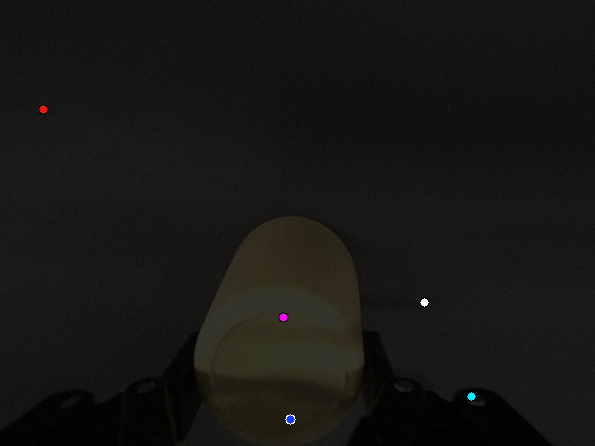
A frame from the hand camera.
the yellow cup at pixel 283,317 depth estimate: 12.4 cm
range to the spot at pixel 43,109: 20.9 cm
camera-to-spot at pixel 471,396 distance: 10.6 cm
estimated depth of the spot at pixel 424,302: 21.7 cm
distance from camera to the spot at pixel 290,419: 12.8 cm
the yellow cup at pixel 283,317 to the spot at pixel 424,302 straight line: 12.2 cm
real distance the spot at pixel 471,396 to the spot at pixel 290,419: 5.9 cm
